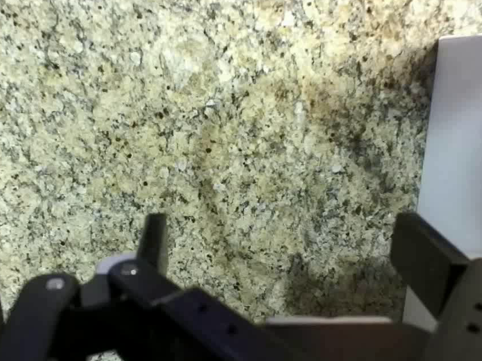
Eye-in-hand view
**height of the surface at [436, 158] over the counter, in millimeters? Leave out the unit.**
25

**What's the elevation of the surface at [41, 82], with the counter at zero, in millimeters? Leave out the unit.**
0

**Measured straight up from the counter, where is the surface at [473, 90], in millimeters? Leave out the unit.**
66

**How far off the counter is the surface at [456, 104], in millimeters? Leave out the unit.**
45

